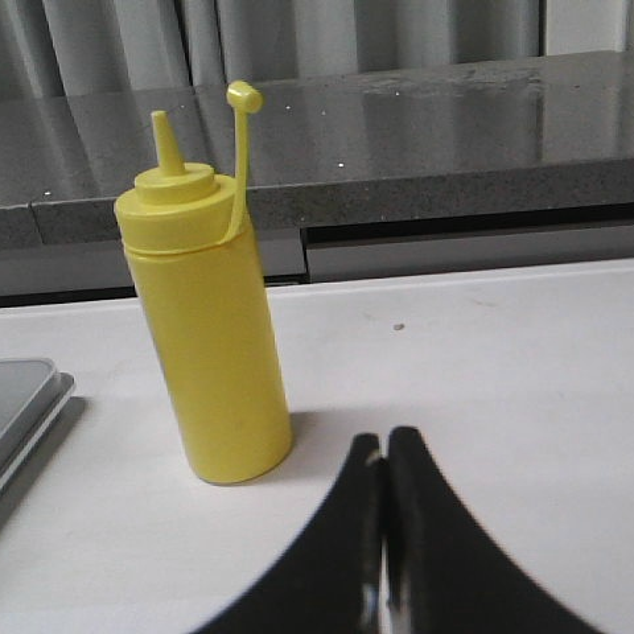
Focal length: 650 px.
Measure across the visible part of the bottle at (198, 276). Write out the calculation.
Real size ≈ 17.8 cm
Opposite edges: (189, 163), (217, 483)
Size in the image = √((217 - 189)² + (483 - 163)²) = 321 px
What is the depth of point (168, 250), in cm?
30.3
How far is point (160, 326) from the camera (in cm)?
32.6
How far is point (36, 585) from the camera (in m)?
0.322
